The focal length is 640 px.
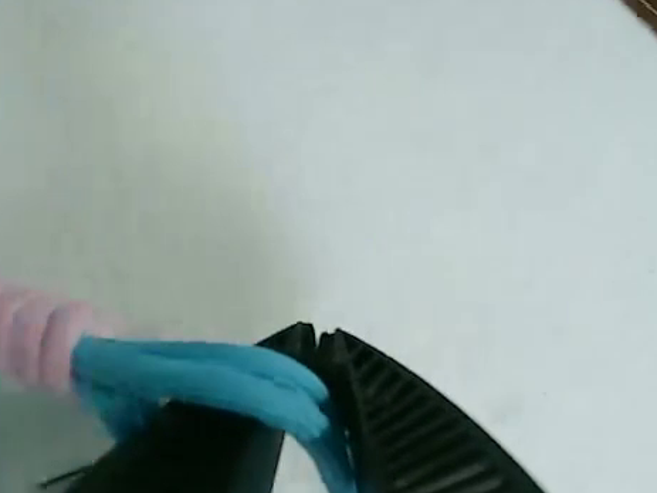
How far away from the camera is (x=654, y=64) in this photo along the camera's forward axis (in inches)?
9.27

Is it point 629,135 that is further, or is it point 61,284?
point 629,135

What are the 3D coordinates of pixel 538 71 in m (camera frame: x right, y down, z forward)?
(0.071, -0.059, 0.216)

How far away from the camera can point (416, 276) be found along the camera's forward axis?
179mm

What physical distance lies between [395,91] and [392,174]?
0.03m

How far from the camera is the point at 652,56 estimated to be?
0.778 ft

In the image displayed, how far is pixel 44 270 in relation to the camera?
0.15 metres

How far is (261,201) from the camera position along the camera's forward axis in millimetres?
172

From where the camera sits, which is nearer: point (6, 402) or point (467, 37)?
point (6, 402)

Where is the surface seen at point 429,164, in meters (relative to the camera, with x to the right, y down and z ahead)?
(0.030, -0.025, 0.191)

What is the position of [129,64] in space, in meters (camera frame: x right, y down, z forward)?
(-0.052, -0.048, 0.172)

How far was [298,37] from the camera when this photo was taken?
0.19m

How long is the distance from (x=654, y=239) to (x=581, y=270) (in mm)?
34

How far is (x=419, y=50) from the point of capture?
0.666 ft

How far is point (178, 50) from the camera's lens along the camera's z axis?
0.581 feet

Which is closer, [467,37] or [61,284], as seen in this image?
[61,284]

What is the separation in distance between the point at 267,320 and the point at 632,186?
0.438 ft

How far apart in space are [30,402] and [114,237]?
1.63 inches

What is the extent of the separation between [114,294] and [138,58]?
0.06 m

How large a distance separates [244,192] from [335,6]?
0.07 meters

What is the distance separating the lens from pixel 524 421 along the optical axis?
0.17 meters
